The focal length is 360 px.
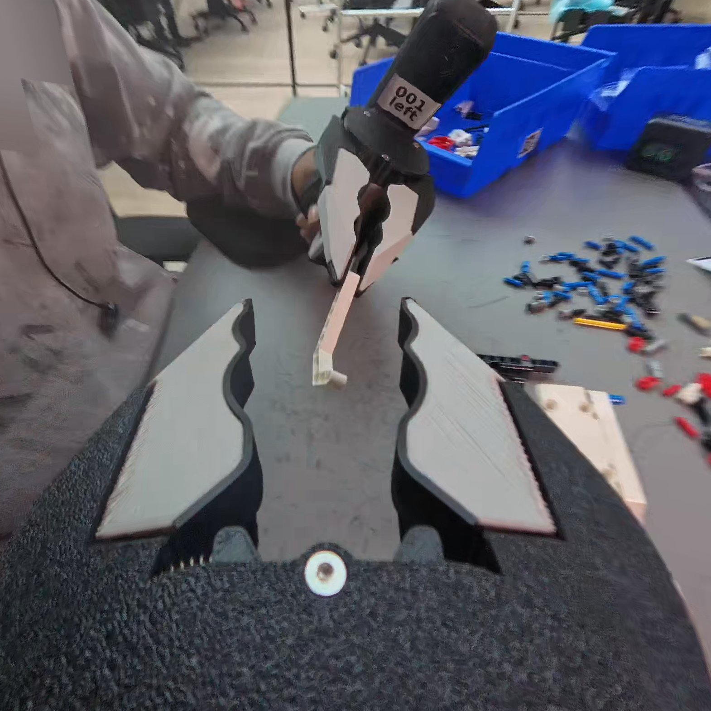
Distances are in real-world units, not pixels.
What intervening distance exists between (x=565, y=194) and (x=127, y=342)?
1.718 ft

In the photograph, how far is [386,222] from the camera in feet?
0.75

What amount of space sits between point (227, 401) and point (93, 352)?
9.18 inches

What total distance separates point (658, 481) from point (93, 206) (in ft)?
1.48

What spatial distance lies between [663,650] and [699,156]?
2.040 ft

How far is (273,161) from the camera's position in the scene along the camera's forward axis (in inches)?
13.53

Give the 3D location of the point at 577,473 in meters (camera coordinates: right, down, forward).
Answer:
(0.042, 0.022, 0.075)

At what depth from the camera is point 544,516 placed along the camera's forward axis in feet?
0.22

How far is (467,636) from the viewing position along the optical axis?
1.91 inches

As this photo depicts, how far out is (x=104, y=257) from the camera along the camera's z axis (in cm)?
27.3

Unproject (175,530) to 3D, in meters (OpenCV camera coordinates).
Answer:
(-0.031, 0.029, 0.061)

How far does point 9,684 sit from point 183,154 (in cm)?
44.1

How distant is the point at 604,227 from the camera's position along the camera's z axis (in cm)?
43.2

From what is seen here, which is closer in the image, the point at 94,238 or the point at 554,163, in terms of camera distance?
the point at 94,238

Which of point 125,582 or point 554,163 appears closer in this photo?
point 125,582

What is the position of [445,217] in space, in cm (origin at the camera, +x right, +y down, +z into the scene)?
(10.5, -16.7, 44.0)

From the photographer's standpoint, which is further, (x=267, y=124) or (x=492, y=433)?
(x=267, y=124)

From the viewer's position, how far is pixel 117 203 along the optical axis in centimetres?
166.9

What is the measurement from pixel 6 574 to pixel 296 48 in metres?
4.20

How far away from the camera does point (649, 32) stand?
0.57 meters

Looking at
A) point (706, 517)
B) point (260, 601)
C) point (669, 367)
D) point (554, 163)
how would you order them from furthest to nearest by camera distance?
point (554, 163) > point (669, 367) > point (706, 517) > point (260, 601)

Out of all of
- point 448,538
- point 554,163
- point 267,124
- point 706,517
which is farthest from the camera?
point 554,163

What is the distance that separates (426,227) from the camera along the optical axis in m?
0.43
